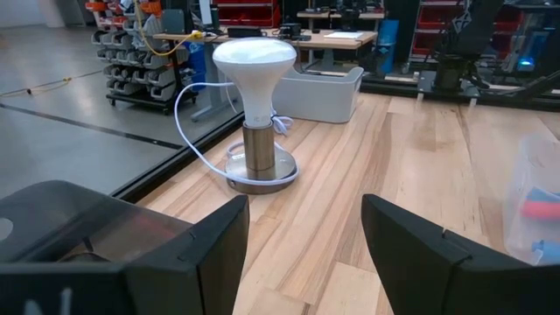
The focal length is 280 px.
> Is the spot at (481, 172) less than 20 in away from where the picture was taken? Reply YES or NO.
YES
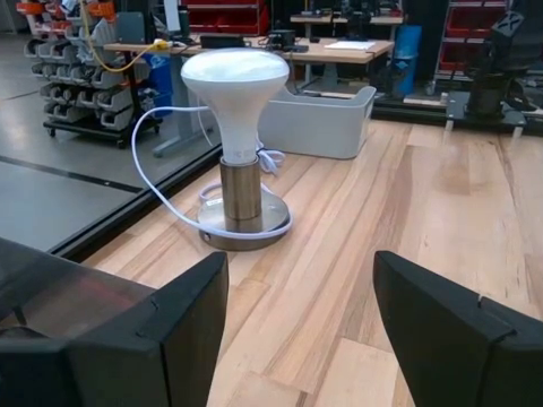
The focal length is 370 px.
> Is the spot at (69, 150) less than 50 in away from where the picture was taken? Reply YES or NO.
NO
